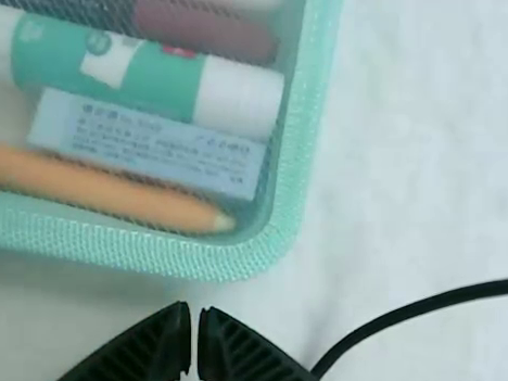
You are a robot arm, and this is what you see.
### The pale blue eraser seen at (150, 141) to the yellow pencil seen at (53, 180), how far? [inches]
1.3 in.

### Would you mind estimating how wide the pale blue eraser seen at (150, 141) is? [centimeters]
2.1 cm.

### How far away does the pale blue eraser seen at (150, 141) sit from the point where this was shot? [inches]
6.5 in.

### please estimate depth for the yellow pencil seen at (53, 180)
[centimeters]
15.9 cm.

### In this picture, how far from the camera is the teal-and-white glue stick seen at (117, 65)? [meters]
0.161 m.

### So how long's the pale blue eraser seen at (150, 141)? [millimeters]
76 mm.

